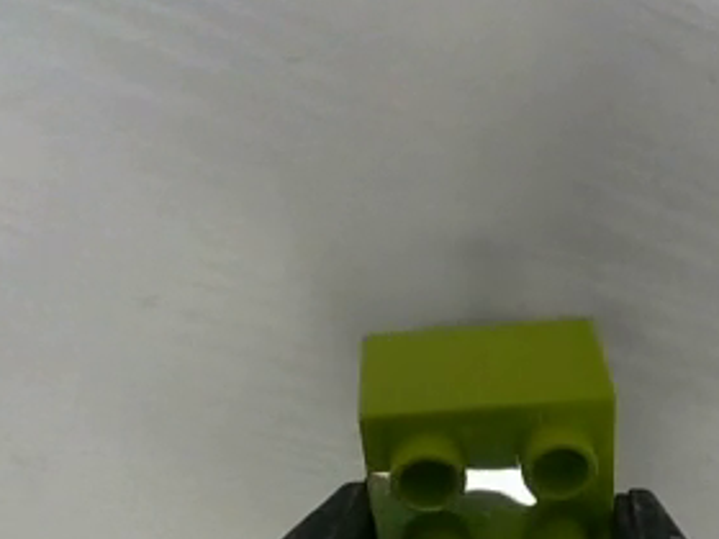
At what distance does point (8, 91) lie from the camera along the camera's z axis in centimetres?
14.5

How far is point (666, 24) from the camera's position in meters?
0.137

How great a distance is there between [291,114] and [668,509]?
93 millimetres

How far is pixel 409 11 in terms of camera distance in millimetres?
138

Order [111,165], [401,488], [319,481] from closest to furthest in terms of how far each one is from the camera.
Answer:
1. [401,488]
2. [111,165]
3. [319,481]

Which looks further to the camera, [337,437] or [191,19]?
[337,437]

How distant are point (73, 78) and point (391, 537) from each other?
0.074m

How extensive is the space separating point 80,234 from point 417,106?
0.169 ft

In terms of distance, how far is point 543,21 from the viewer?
5.41 inches

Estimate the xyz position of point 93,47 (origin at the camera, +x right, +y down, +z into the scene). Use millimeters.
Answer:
(-34, -28, 142)

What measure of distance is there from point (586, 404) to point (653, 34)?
5.2cm

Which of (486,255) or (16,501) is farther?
(16,501)

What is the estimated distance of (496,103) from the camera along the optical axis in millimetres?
142

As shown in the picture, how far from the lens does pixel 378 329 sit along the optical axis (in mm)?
157

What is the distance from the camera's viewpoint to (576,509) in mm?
129

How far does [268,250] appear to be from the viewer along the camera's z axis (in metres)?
0.153

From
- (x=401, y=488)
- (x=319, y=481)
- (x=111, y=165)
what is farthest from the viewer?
(x=319, y=481)

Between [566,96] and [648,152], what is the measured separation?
15mm

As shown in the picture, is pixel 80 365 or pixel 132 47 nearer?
pixel 132 47

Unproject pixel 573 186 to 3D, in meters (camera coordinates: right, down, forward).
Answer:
(0.031, -0.012, 0.146)

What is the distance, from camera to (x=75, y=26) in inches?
5.55

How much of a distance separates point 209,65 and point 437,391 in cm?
5.3

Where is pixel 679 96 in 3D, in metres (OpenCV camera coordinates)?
(0.045, -0.025, 0.140)
